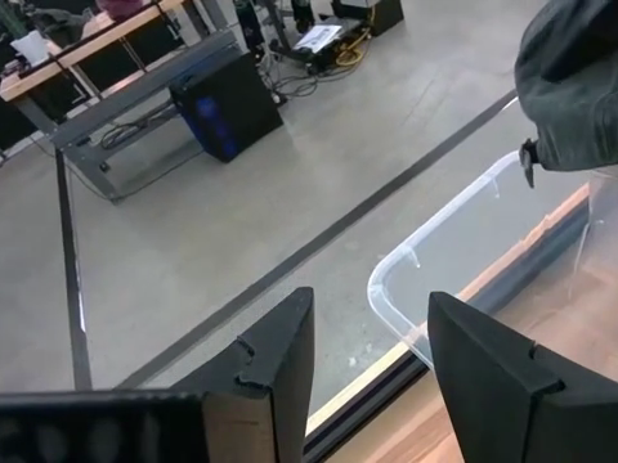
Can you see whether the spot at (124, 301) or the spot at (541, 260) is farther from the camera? The spot at (124, 301).
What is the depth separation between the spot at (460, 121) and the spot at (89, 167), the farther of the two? Approximately 0.62 m.
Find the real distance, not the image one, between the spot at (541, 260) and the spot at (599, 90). Approximately 0.21 m.
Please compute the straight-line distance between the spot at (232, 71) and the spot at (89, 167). Approximately 1.07 m.
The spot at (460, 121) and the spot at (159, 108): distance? Approximately 1.87 m.
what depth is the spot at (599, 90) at Approximately 0.22 m.
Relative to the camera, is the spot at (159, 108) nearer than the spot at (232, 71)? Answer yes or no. No.
